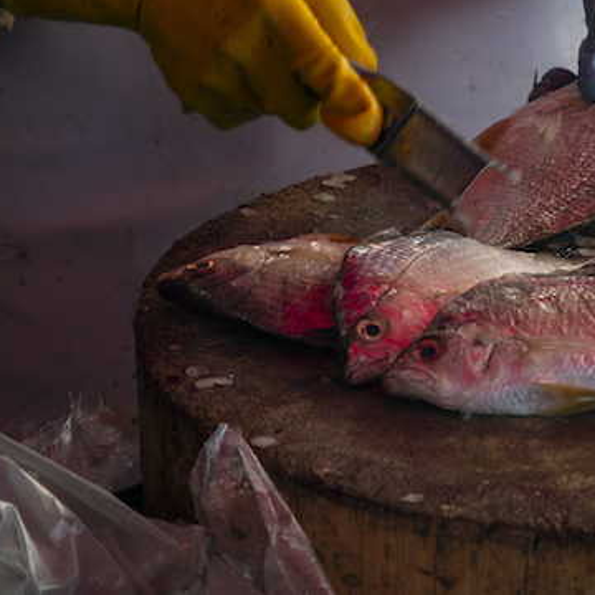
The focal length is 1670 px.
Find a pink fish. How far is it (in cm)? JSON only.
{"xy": [580, 342], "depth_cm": 78.4}
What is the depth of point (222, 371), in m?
0.825
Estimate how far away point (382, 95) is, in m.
0.912
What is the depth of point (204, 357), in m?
0.837
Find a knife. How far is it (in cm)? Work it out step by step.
Location: (422, 142)
Opposite edges: (351, 63), (465, 190)
Size in pixels = sqrt((465 - 351)^2 + (190 - 63)^2) = 171 px
Actual size: about 9.2 cm
Depth = focal length * actual size / size in pixels = 1670 * 9.2 / 171 = 89.8 cm
